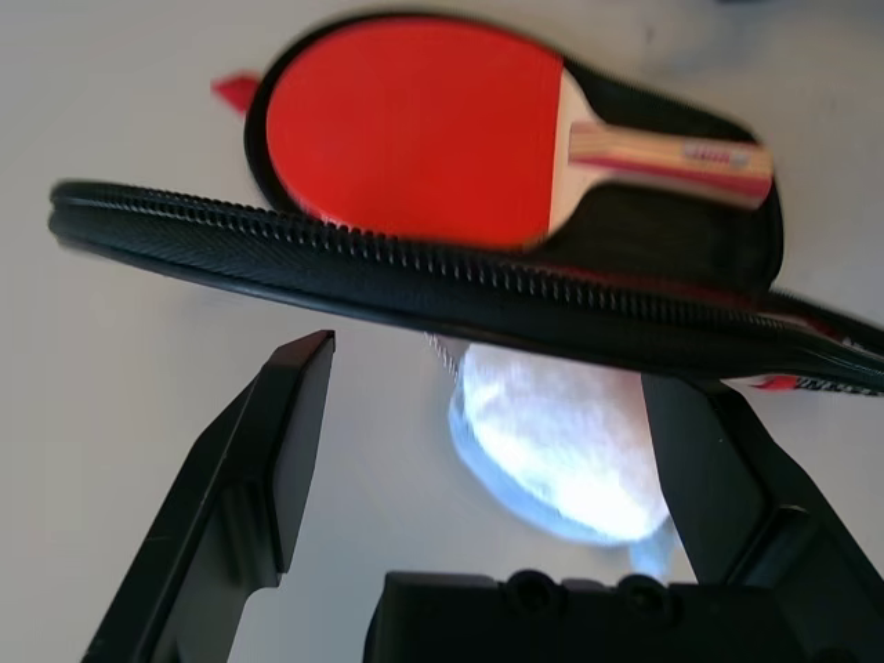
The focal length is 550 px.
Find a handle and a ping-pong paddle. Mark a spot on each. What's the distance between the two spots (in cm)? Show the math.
Handle: at (725, 171), depth ≈ 26.9 cm
Ping-pong paddle: at (421, 127), depth ≈ 27.8 cm
Difference in the image plane ≈ 15.3 cm
Depth difference = 27.8 − 26.9 = 0.9 cm
Straight-line distance = √(difference in the image plane² + depth difference²) = √(15.3² + 0.9²) = 15.3 cm
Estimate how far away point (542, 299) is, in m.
0.089
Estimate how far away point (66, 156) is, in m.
0.271
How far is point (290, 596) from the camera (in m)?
0.206
